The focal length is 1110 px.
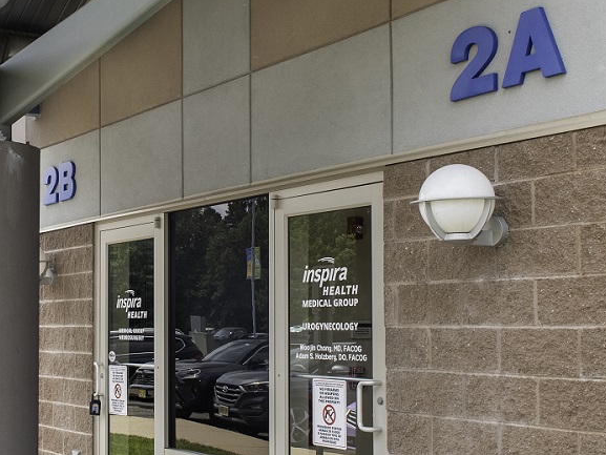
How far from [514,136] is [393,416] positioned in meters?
1.73

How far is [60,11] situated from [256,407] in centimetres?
442

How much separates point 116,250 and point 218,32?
245 cm

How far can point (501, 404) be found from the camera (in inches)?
221

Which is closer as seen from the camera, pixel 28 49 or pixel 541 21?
pixel 541 21

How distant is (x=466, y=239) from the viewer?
5534 millimetres

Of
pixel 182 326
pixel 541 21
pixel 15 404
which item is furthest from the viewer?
pixel 182 326

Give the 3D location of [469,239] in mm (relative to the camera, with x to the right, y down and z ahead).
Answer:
(795, 50, 5544)

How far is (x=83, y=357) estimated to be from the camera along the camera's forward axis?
381 inches

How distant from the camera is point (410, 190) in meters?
6.21

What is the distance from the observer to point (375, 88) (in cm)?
642

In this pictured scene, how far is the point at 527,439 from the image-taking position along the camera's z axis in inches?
215

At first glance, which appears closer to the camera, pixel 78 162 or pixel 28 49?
pixel 28 49

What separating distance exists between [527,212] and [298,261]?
2.09m

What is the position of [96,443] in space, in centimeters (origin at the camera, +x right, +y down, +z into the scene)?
(-178, 186, 951)

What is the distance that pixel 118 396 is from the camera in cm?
921

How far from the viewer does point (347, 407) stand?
6731mm

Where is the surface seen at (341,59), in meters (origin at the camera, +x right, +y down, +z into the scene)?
(0.23, -1.01, 6.68)

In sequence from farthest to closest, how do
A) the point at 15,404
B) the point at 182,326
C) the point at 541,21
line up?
1. the point at 182,326
2. the point at 15,404
3. the point at 541,21

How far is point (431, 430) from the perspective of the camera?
19.8 feet

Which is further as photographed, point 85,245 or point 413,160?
point 85,245

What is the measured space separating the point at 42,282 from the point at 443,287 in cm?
548

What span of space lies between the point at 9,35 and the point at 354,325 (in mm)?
5195
